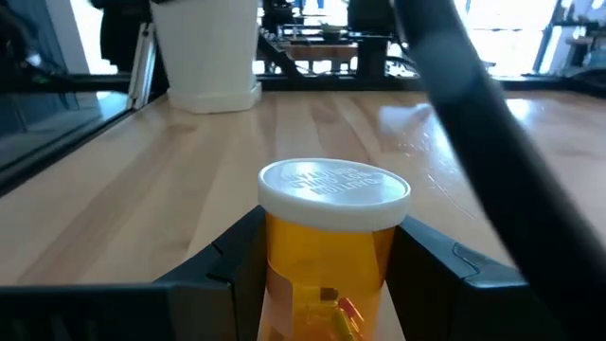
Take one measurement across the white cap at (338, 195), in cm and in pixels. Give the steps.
True size ≈ 3.8 cm
Opposite edges: (258, 187), (408, 202)
Apparent size = √((408 − 258)² + (202 − 187)²) = 151 px
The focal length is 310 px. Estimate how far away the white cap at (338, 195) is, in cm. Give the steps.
Distance from the camera = focal length × true size ÷ apparent size = 310 × 3.8 ÷ 151 = 7.8 cm
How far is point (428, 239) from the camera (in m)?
0.079
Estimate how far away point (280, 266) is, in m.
0.083
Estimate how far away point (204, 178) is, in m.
0.226
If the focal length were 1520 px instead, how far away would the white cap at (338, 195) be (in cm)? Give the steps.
Distance from the camera = focal length × true size ÷ apparent size = 1520 × 3.8 ÷ 151 = 38.3 cm
